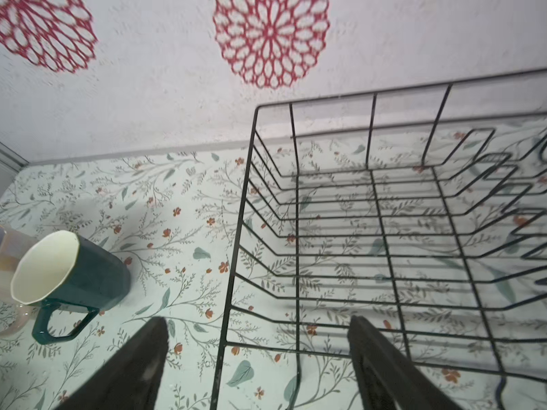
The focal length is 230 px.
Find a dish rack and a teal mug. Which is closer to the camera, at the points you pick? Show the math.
Dish rack: pixel (415, 209), depth ≈ 32.3 cm
Teal mug: pixel (68, 275), depth ≈ 25.8 cm
Depths: 25.8 < 32.3
Closer: teal mug
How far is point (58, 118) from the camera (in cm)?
51.2
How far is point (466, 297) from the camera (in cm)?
25.9
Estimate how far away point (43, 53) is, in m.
0.40
